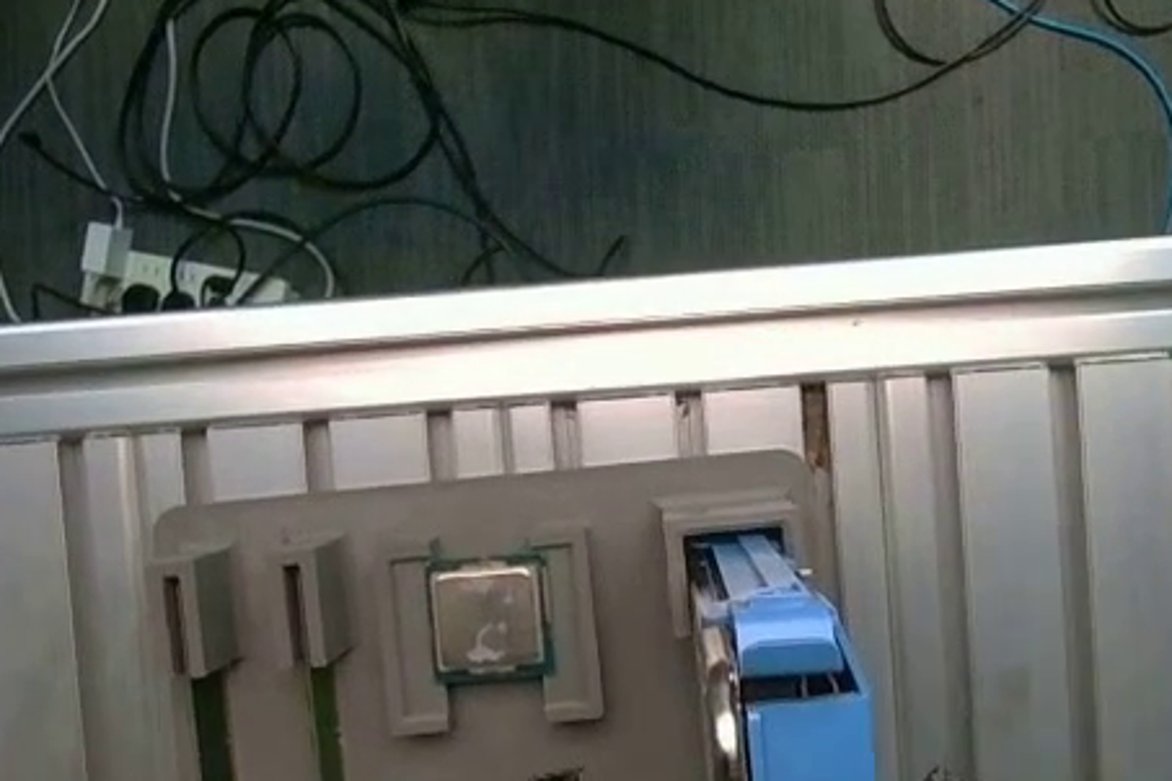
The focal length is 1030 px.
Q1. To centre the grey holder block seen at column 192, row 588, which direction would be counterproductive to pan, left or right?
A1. right

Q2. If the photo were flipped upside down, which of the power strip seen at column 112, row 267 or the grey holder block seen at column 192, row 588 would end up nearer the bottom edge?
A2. the power strip

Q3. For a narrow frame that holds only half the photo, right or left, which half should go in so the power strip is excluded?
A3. right

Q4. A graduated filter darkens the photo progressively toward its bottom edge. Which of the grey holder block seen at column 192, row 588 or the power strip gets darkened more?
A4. the grey holder block

